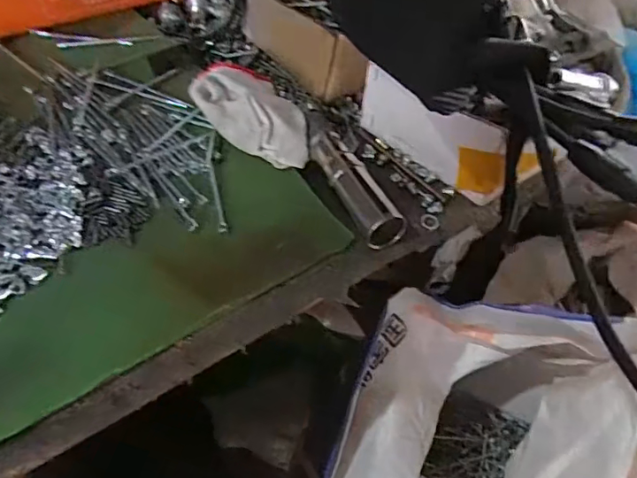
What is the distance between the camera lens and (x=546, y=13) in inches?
15.95

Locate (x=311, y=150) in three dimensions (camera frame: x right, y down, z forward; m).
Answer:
(-0.005, -0.064, 0.374)

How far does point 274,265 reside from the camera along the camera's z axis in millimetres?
330

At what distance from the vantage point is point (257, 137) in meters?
0.363

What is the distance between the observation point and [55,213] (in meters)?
0.333

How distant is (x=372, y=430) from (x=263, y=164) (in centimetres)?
27.4

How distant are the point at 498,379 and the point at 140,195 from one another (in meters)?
0.554

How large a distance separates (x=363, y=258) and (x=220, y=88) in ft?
0.521

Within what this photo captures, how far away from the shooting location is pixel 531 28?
1.311 ft

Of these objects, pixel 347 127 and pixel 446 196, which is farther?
pixel 347 127

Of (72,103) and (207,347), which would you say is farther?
(72,103)

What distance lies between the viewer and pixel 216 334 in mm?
301

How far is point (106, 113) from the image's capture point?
15.73 inches

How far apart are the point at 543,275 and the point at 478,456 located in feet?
0.918

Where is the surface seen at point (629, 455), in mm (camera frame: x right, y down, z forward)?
(212, 147, 352)

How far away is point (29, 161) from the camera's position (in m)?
0.360

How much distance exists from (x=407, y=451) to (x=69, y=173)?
1.234 feet

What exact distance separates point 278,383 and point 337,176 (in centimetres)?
36.7

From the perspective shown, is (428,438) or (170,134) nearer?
(170,134)

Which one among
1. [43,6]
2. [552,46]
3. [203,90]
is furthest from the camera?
[43,6]

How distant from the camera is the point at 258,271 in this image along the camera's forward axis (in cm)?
32.5

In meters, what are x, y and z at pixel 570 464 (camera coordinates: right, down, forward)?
(0.186, 0.166, 0.382)

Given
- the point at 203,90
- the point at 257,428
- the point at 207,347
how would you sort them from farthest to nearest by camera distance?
1. the point at 257,428
2. the point at 203,90
3. the point at 207,347
